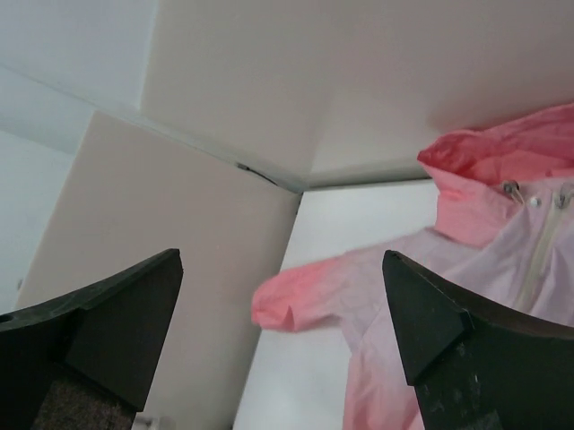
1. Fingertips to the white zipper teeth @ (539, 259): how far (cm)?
roughly 35.6 cm
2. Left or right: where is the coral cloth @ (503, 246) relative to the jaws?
From what I can see, right.
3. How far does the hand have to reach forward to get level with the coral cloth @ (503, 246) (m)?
Still 0.153 m.
